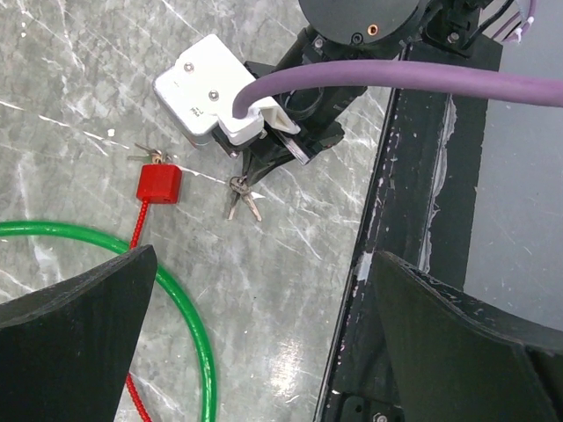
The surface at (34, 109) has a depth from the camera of 334 mm.
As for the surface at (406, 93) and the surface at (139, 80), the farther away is the surface at (406, 93).
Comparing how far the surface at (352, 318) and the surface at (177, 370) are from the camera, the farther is the surface at (352, 318).
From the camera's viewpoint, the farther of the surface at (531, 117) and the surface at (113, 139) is the surface at (531, 117).
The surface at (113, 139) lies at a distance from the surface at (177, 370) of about 212 mm.
